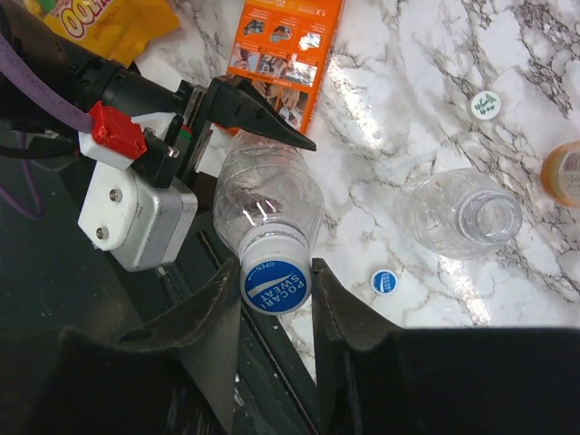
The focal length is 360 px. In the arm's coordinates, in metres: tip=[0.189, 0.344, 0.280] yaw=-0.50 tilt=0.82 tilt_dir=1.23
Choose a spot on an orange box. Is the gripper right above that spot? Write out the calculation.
Orange box: at (285, 36)
Spot straight below the gripper: (277, 266)
Error right in the image ≈ -0.038 m, after correcting for the viewing angle (in raw pixels, the point is right of the landing spot)
Error up in the image ≈ 0.197 m
Image right, in the arm's axes = (cos(yaw), sin(yaw)) = (cos(-0.50), sin(-0.50)) = (0.878, -0.479)
Image up, in the arm's axes = (-sin(yaw), cos(yaw)) = (0.479, 0.878)
Move = error right × image right + error up × image up = -0.038 × (0.878, -0.479) + 0.197 × (0.479, 0.878) = (0.061, 0.191) m
New position = tip + move = (0.189, 0.344) + (0.061, 0.191) = (0.250, 0.535) m
Distance to move = √(0.061² + 0.191²) = 0.201 m
Lined up (within 0.02 m)? 0.201 ≥ 0.02, so no
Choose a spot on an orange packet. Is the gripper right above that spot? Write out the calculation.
Orange packet: at (115, 29)
Spot straight below the gripper: (277, 266)
Error right in the image ≈ -0.220 m
Error up in the image ≈ 0.211 m
Image right, in the arm's axes = (cos(yaw), sin(yaw)) = (cos(-0.50), sin(-0.50)) = (0.878, -0.479)
Image up, in the arm's axes = (-sin(yaw), cos(yaw)) = (0.479, 0.878)
Move = error right × image right + error up × image up = -0.220 × (0.878, -0.479) + 0.211 × (0.479, 0.878) = (-0.092, 0.291) m
New position = tip + move = (0.189, 0.344) + (-0.092, 0.291) = (0.097, 0.635) m
Distance to move = √((-0.092)² + 0.291²) = 0.305 m
Lined up (within 0.02 m)? 0.305 ≥ 0.02, so no
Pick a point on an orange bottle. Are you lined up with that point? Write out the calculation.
Orange bottle: at (560, 168)
Spot straight below the gripper: (277, 266)
Error right in the image ≈ 0.224 m
Error up in the image ≈ 0.054 m
Image right, in the arm's axes = (cos(yaw), sin(yaw)) = (cos(-0.50), sin(-0.50)) = (0.878, -0.479)
Image up, in the arm's axes = (-sin(yaw), cos(yaw)) = (0.479, 0.878)
Move = error right × image right + error up × image up = 0.224 × (0.878, -0.479) + 0.054 × (0.479, 0.878) = (0.223, -0.060) m
New position = tip + move = (0.189, 0.344) + (0.223, -0.060) = (0.412, 0.284) m
Distance to move = √(0.223² + (-0.060)²) = 0.231 m
Lined up (within 0.02 m)? 0.231 ≥ 0.02, so no
